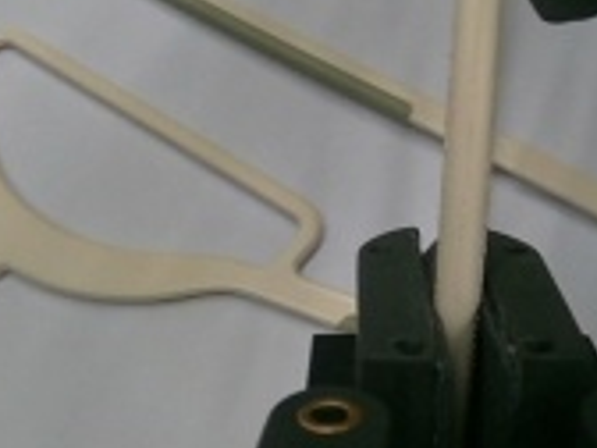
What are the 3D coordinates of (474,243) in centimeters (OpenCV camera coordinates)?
(2.1, 0.2, 8.8)

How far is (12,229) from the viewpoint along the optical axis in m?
0.250

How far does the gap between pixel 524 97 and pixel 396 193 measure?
0.058m

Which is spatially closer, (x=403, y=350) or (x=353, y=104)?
(x=403, y=350)

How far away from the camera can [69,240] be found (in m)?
0.246

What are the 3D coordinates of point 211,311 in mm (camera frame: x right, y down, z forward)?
(-25, 26, 230)

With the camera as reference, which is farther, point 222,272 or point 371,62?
point 371,62

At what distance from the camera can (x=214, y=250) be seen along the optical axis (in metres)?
0.241

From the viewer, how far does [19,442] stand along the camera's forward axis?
21.5 cm

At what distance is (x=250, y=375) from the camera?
21.8 centimetres

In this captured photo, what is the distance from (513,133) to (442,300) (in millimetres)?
175

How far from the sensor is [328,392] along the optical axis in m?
0.075

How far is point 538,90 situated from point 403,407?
20.7 centimetres

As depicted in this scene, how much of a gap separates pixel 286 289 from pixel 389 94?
0.265ft

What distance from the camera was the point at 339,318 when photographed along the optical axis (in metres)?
0.221

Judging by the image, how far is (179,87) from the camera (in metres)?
0.278

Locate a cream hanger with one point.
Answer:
(467,144)

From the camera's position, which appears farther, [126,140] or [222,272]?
[126,140]
